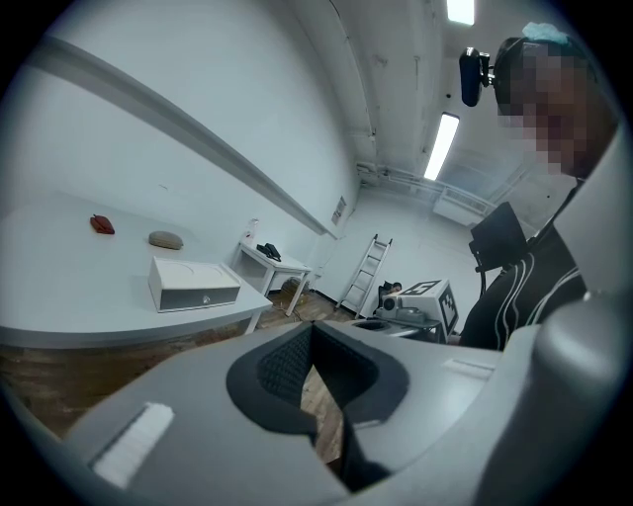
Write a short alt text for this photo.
A fisheye view from a gripper shows a white-walled workspace with a person at the right.
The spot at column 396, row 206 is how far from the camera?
326cm
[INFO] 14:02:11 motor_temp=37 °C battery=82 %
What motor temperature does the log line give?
The log line gives a motor temperature of 37 °C.
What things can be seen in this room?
Tables, a small box, a red item, a ladder, a person and ceiling lights.
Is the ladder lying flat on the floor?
No, it's leaning upright against the wall.
